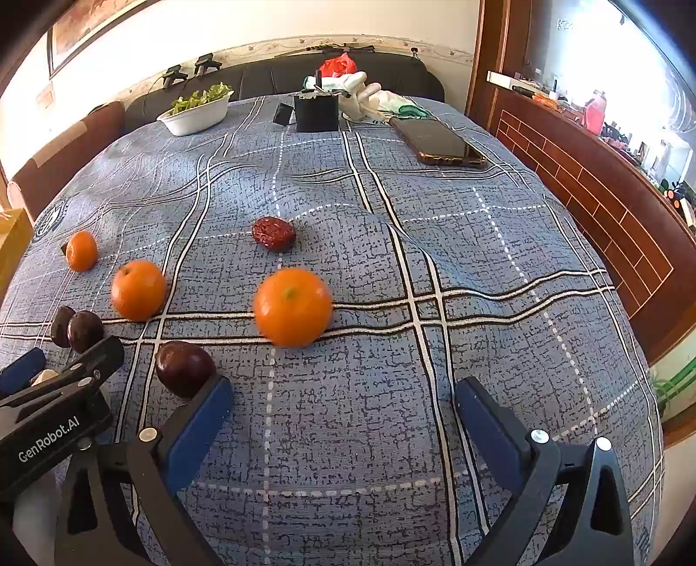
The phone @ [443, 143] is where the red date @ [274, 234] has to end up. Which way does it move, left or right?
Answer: right
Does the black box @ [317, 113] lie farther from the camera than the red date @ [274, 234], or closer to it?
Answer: farther
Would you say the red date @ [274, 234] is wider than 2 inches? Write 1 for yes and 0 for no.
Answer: 0
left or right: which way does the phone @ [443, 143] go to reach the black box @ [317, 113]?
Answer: left
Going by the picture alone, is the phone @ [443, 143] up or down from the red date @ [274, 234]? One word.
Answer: up
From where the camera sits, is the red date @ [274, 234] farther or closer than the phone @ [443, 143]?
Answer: closer
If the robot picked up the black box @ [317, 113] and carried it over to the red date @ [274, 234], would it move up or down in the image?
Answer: down
